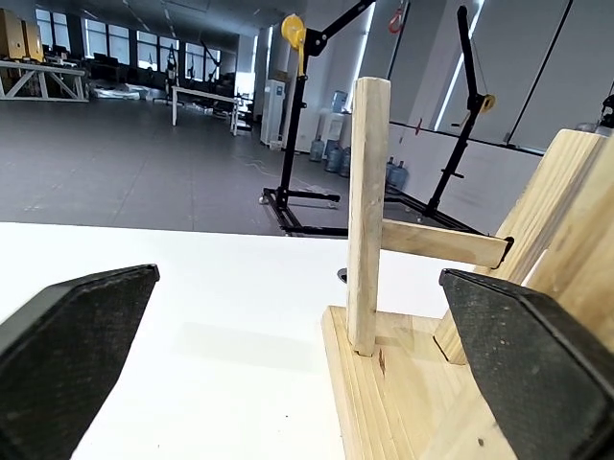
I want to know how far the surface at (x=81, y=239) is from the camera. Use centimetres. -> 36.8 centimetres
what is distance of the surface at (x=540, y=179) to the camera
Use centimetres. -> 22.2 centimetres
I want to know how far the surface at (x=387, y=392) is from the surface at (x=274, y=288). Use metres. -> 0.181 metres
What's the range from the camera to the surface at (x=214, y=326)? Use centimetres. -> 28.4 centimetres
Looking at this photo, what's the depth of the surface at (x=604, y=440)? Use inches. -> 1.8 inches
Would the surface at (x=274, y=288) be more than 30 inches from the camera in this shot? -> no
